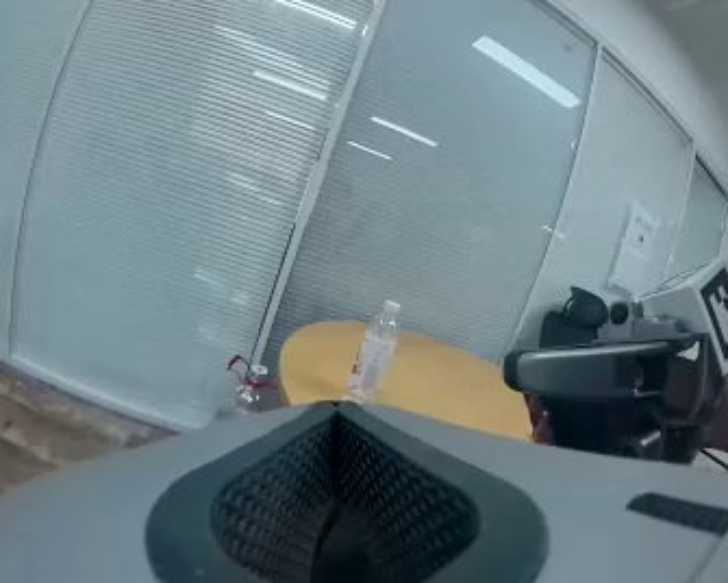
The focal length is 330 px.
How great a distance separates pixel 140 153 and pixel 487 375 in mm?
1506

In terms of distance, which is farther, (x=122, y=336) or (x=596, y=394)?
(x=122, y=336)

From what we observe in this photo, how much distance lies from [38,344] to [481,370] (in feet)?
5.985

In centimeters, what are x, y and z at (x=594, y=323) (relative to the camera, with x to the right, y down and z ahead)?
(113.7, 18.1, 148.7)

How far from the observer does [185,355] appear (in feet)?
3.999

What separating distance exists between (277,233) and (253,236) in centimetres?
8.9

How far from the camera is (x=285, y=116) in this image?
1062 millimetres

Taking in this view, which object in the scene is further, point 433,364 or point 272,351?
point 272,351

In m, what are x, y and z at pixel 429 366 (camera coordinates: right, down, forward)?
(0.208, 0.241, 1.055)

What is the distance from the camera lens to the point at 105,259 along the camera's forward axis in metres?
1.038

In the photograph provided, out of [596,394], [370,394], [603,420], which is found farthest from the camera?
[370,394]

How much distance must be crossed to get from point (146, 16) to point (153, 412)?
1.627 meters

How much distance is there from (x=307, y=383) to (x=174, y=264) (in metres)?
0.780

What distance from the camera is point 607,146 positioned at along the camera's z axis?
1.406 meters

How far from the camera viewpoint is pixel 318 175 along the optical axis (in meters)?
1.138

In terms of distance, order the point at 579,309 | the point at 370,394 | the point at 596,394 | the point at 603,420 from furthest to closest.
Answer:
1. the point at 579,309
2. the point at 370,394
3. the point at 603,420
4. the point at 596,394

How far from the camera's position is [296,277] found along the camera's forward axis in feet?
4.038

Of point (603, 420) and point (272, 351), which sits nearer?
point (603, 420)

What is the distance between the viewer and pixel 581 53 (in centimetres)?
124.7

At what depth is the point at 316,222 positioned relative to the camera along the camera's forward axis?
1.189 m

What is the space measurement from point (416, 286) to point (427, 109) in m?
0.709

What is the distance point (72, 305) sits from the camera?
1.047m

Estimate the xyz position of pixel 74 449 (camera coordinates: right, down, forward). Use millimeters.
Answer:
(-1036, 626, 916)
